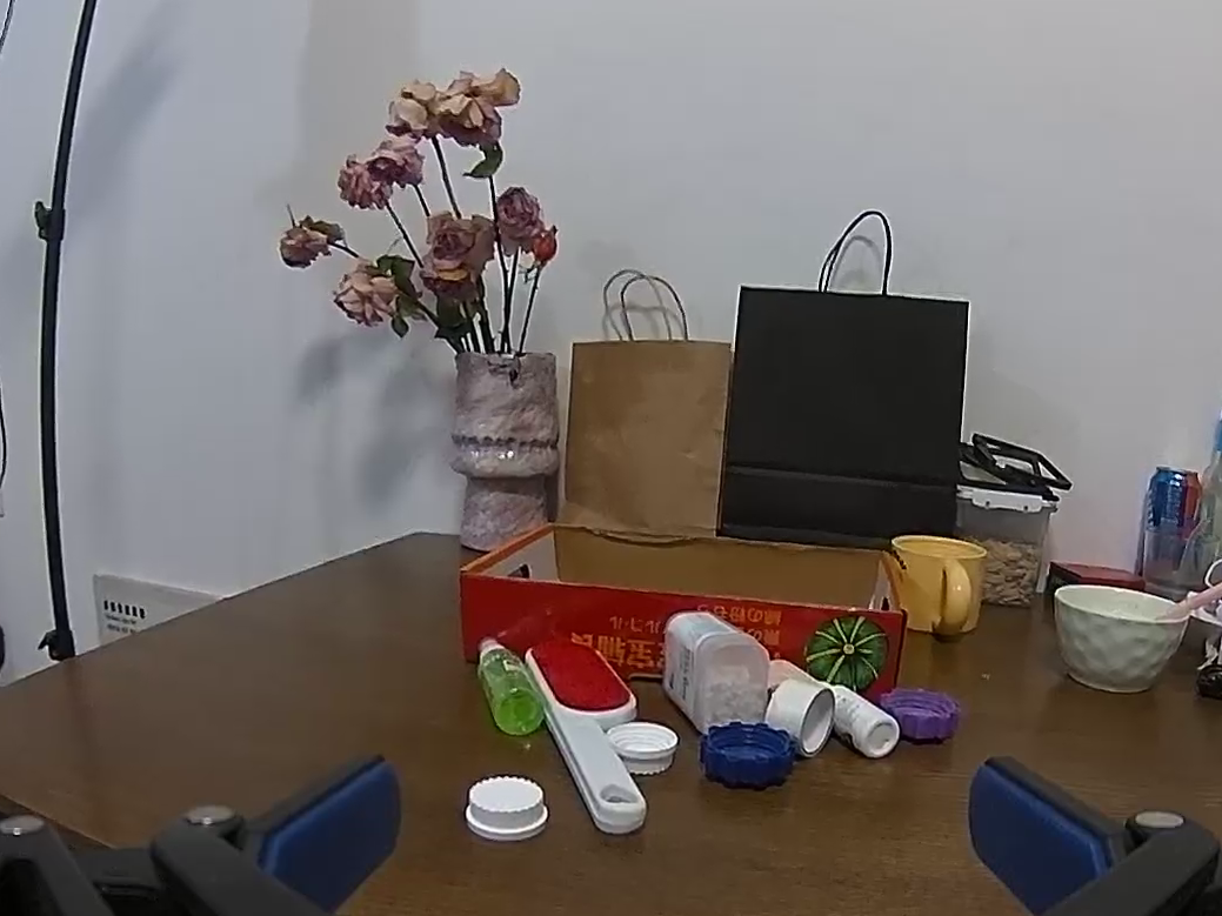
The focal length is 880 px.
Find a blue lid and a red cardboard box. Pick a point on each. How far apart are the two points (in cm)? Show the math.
Blue lid: pixel (754, 756), depth ≈ 48.1 cm
Red cardboard box: pixel (611, 592), depth ≈ 62.8 cm
Gap across the image ≈ 12.6 cm
Depth gap = 62.8 - 48.1 = 14.7 cm
Distance = sqrt(gap across the image^2 + depth gap^2) = sqrt(12.6^2 + 14.7^2) = 19.4 cm
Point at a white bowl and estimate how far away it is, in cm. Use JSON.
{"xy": [1113, 644], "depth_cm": 63.9}
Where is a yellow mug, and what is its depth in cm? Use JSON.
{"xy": [943, 570], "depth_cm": 78.6}
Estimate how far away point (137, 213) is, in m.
1.229
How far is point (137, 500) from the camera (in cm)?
133.0
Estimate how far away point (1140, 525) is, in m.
0.969
